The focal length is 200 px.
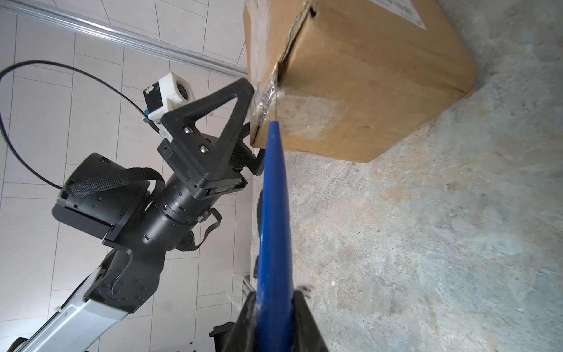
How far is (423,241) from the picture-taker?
19.7 centimetres

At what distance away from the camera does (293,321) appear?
71 mm

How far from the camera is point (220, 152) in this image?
6.47 inches

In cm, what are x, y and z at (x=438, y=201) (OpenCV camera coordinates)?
(15.9, 1.0, 18.8)

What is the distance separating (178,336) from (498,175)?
0.832m

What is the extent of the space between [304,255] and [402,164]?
23.7cm

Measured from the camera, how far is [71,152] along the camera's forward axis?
1.923ft

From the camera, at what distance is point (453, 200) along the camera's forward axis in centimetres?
17.7

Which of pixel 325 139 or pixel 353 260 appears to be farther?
pixel 353 260

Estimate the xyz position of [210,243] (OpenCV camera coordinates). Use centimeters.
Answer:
(-21.6, 17.8, 70.2)

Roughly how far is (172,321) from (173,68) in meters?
0.803

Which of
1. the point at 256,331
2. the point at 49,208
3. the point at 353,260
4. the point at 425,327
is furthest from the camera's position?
the point at 49,208

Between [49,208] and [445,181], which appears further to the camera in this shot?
[49,208]

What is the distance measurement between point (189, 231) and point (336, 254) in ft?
0.713

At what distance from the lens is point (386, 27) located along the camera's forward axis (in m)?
0.122

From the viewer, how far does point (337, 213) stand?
12.21 inches

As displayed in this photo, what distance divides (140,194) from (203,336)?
66.6 cm

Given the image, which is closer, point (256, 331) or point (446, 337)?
point (256, 331)

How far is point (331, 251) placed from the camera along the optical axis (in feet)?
1.047

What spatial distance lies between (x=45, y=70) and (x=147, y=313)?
736 millimetres

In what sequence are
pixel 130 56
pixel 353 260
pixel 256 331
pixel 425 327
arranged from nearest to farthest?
1. pixel 256 331
2. pixel 425 327
3. pixel 353 260
4. pixel 130 56

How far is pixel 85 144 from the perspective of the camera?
1.963ft

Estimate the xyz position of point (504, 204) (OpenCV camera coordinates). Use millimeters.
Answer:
(176, 10, 149)
